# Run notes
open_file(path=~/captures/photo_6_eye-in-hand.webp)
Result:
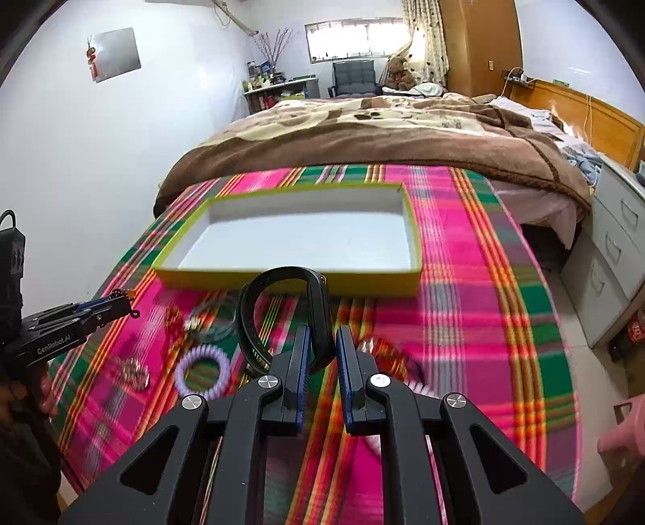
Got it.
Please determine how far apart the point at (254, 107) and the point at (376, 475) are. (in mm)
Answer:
3040 mm
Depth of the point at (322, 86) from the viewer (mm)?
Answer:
2289 mm
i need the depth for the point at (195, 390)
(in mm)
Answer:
164 mm
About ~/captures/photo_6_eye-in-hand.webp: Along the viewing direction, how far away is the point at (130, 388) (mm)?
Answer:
165 mm
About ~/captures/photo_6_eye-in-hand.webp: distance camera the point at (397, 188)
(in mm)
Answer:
281 mm
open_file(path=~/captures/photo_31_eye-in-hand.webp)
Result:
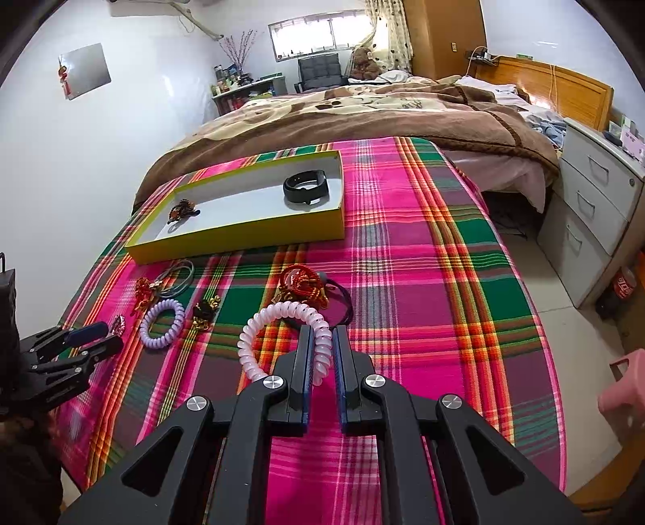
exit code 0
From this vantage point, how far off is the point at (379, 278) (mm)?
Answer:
188 mm
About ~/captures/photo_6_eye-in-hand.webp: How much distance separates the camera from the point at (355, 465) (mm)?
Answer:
116 mm
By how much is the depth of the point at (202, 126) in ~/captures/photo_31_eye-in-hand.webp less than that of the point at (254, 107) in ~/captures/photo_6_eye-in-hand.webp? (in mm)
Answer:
1243 mm
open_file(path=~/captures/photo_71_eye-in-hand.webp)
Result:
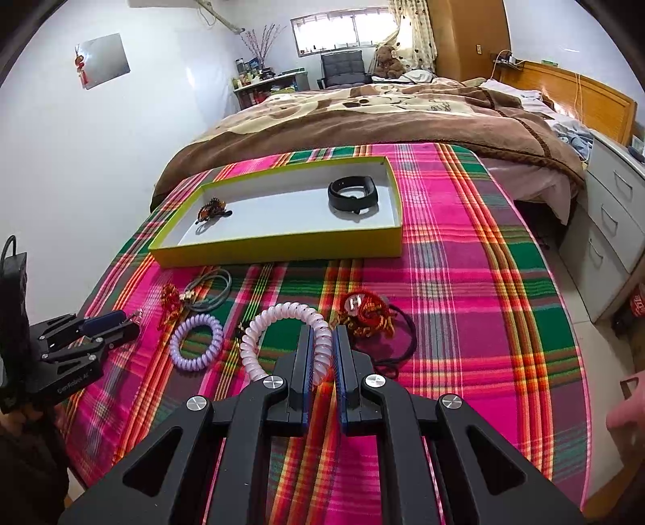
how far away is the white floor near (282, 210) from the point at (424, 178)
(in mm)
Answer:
190 mm
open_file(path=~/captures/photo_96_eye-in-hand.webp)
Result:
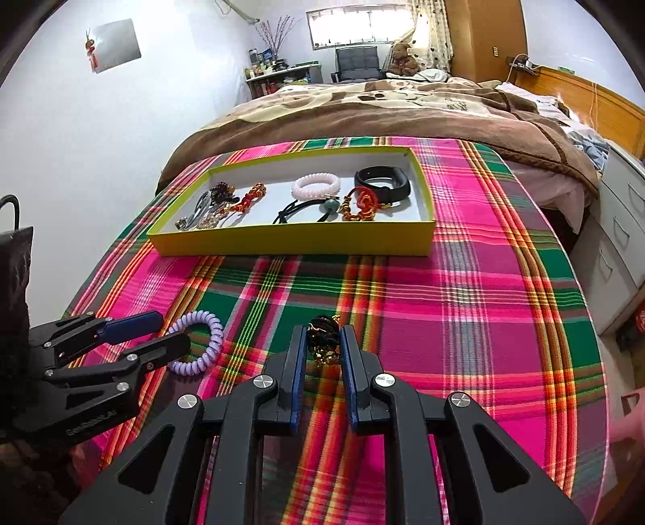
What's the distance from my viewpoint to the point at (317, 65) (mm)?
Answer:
2032 mm
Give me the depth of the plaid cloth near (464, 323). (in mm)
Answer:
136 mm
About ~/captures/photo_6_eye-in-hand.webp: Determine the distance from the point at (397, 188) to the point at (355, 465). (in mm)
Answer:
283 mm
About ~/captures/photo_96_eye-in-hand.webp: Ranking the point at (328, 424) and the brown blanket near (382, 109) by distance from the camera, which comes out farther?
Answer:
the brown blanket near (382, 109)
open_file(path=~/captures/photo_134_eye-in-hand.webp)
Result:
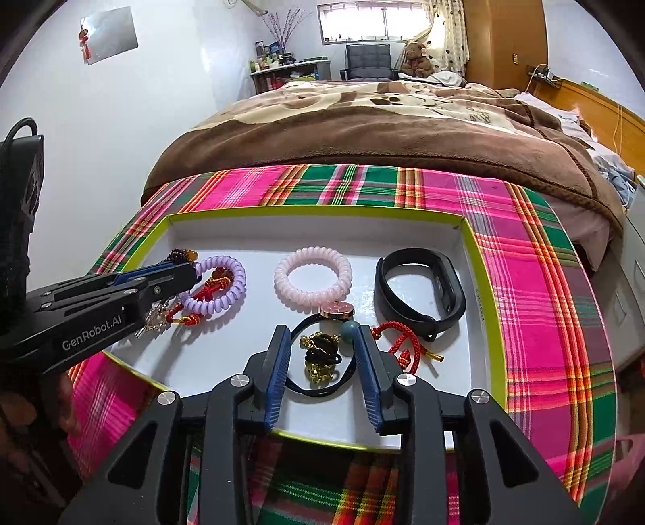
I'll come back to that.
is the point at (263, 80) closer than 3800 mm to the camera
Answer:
yes
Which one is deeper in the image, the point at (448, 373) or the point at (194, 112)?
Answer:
the point at (194, 112)
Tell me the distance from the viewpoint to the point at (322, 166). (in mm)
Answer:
302 mm
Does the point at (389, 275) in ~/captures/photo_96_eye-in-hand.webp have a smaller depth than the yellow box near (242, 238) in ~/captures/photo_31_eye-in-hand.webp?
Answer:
yes
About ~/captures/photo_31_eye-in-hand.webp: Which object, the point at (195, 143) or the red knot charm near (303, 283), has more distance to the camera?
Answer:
the point at (195, 143)
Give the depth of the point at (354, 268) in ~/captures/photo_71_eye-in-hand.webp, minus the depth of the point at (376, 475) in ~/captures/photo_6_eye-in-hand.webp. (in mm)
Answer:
98 mm
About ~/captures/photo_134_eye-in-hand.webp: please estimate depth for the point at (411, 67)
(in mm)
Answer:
1704 mm
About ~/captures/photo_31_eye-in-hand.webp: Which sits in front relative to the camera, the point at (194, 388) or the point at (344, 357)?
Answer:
the point at (344, 357)
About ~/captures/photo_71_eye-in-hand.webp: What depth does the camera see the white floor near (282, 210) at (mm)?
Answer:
292 mm
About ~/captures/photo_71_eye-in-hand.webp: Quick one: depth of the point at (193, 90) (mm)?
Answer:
1530 mm
